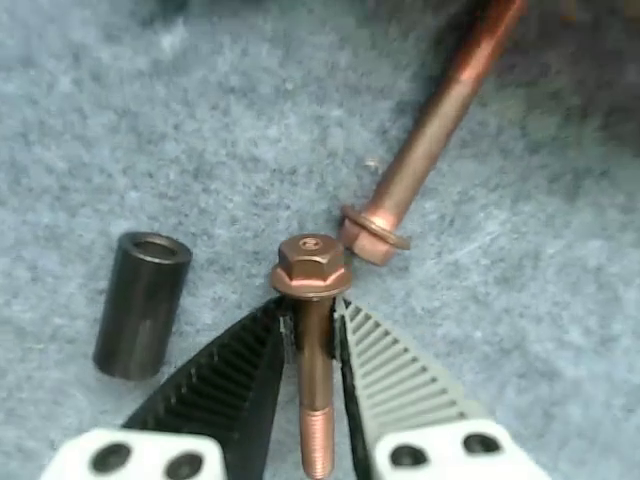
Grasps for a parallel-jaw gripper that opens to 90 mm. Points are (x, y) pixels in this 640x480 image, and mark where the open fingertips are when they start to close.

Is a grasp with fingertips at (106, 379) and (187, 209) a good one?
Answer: Yes

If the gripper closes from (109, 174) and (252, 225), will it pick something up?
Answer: No

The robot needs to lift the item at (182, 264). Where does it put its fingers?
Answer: [[67, 279], [222, 316]]

